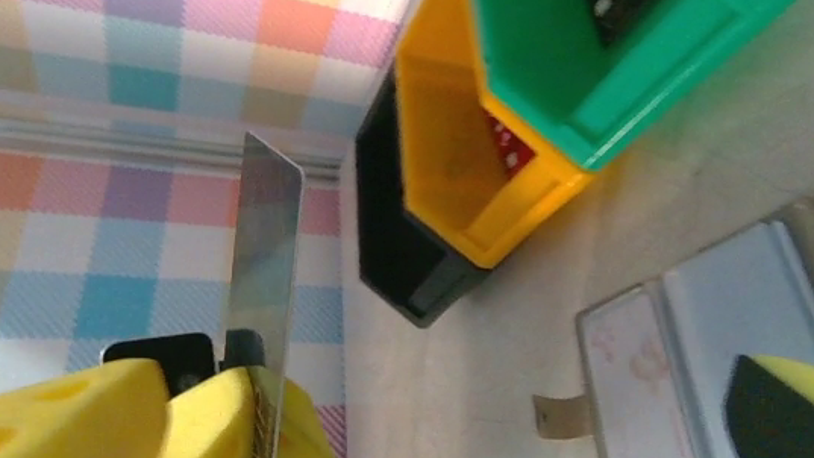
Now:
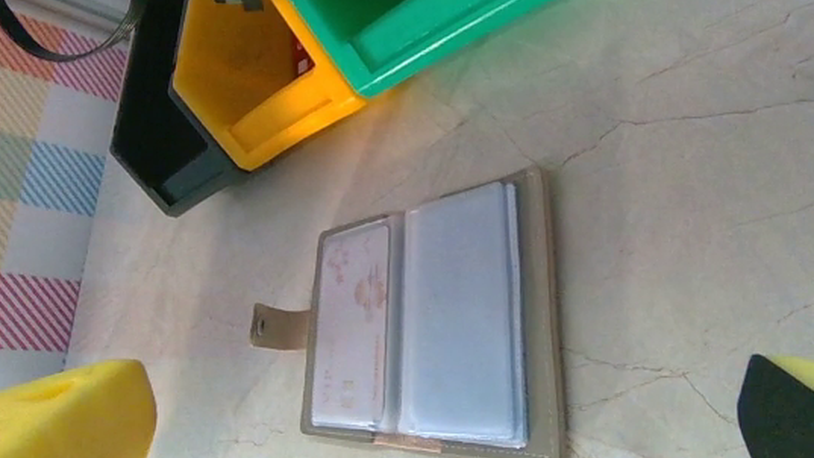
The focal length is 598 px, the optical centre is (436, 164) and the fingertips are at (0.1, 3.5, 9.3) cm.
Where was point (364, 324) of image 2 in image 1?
[651, 399]
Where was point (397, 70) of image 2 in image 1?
[623, 136]
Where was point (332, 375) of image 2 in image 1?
out of view
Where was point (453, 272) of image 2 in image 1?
[740, 324]
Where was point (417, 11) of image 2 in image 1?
[629, 74]
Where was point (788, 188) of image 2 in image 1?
out of view
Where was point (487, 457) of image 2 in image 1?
out of view
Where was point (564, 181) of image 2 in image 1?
out of view
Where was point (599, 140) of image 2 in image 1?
out of view
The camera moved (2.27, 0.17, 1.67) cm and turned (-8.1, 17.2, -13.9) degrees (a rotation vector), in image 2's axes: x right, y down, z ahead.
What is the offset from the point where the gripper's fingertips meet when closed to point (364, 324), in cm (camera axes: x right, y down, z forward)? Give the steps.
Same point in image 1: (651, 399)
Lens distortion: small
Corrected for the turn = (651, 399) rotated by (8.1, -17.2, 13.9) degrees = (413, 318)
Shift in x = 413 - 364 = 49 px
Pixels from centre = 413 - 436 = -23 px
Depth = (focal length * move right - pixels from centre * move ahead) / shift = (598 * 2.27 - (-23) * 1.67) / 49 = (1357.46 - (-38.41)) / 49 = 1395.87 / 49 = 28.5 cm
Right of the camera = (x - centre x) * depth / focal length = (364 - 436) * 28.5 / 598 = -3.4 cm
Down from the camera = (y - centre y) * depth / focal length = (324 - 164) * 28.5 / 598 = 7.6 cm
Offset = (right, down, depth) - fingertips = (-3.4, 7.6, 28.5) - (0.1, 3.5, 9.3) = (-3.5, 4.1, 19.2) cm
Would closing now pinch that exact spot? no
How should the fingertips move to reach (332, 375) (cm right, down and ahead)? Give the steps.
Same point in image 1: out of view, so can't triangulate
Estimated depth ~ 28.5 cm
Right of the camera = (x - centre x) * depth / focal length = (332 - 436) * 28.5 / 598 = -5.0 cm
Down from the camera = (y - centre y) * depth / focal length = (375 - 164) * 28.5 / 598 = 10.1 cm
Offset = (right, down, depth) - fingertips = (-5.0, 10.1, 28.5) - (0.1, 3.5, 9.3) = (-5.1, 6.6, 19.2) cm
Would closing now pinch that exact spot? no
